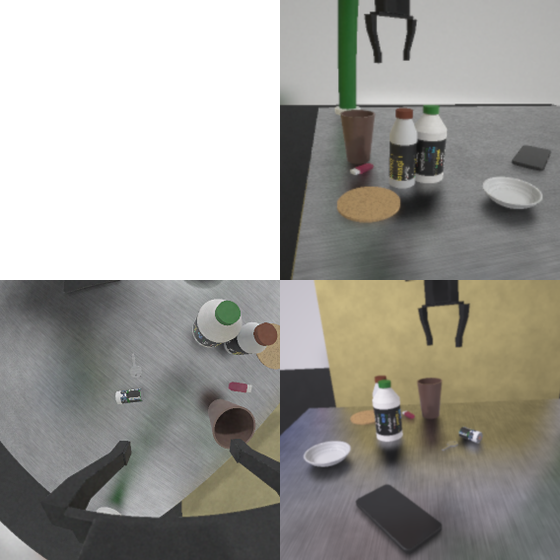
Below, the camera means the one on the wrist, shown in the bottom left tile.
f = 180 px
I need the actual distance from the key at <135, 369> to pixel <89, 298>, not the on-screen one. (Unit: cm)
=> About 19.6 cm, straight-line.
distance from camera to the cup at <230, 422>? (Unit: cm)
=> I'd estimate 31.2 cm.
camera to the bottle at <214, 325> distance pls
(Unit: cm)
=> It's roughly 18.9 cm from the lens.
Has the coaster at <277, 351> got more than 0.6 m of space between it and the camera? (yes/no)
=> No.
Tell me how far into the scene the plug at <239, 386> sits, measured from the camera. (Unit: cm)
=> Close to 30.0 cm.
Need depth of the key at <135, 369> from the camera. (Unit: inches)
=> 13.4 in, roughly.
